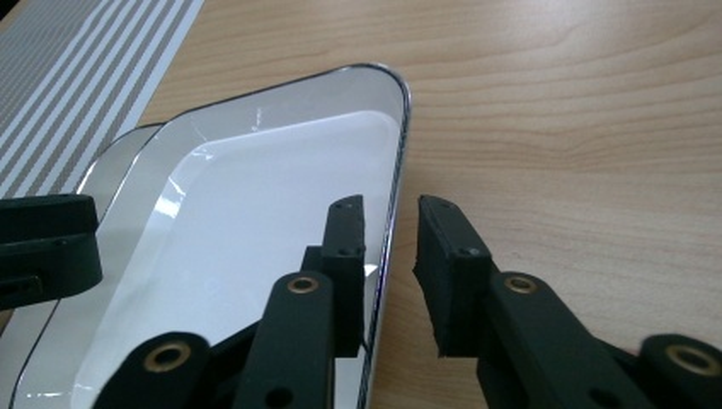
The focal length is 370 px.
The photo places the surface at (33,328) at a depth of 16.7 centimeters.
A string stretched from the surface at (457,266) to the surface at (135,190) would measure 18.5 centimeters.
The depth at the surface at (457,266) is 7.4 centimeters.
Of the surface at (610,138) and the surface at (477,103), the camera is closer to the surface at (610,138).
The photo places the surface at (545,222) at a depth of 13.8 centimeters.
The surface at (135,190) appears at a camera distance of 19.5 centimeters.
In this image, the depth of the surface at (74,341) is roughly 17.0 centimeters.
